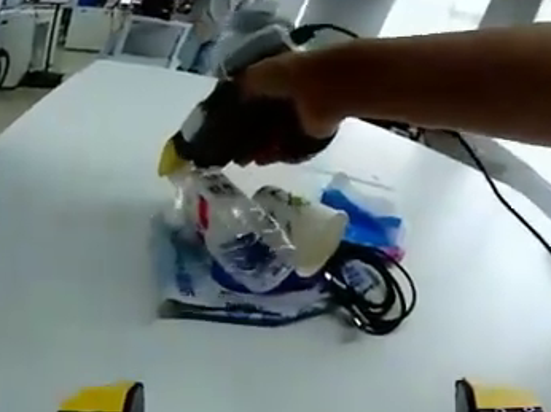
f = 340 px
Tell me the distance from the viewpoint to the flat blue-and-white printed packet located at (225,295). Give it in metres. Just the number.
0.268
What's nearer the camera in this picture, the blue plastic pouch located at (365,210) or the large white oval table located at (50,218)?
large white oval table
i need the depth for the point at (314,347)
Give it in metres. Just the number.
0.260
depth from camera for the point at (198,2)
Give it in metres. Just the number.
2.158
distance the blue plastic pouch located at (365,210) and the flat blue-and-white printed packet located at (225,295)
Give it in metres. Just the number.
0.244
